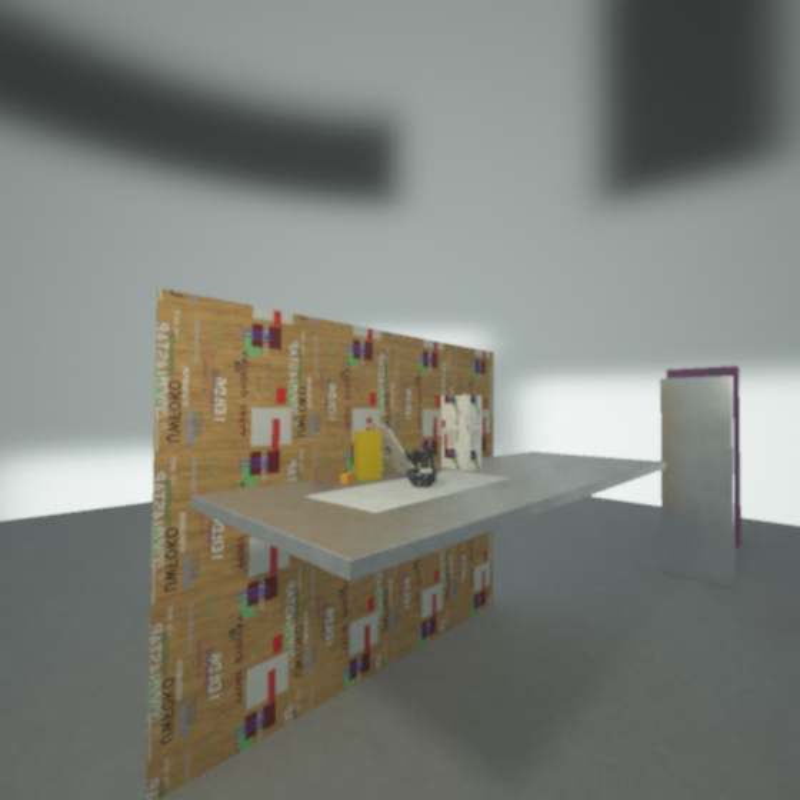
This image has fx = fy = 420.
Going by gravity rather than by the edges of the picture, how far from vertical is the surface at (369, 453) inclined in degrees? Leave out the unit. 0
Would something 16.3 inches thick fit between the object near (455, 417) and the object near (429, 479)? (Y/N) N
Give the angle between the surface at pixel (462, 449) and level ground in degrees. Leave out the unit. 90
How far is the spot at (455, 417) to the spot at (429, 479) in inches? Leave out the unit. 16.2
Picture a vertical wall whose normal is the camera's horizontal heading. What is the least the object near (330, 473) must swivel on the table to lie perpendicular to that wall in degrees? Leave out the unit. 64
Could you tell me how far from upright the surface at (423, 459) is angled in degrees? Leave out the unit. 1
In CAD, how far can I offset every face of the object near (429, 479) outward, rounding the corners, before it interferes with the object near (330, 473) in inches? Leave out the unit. 7.1
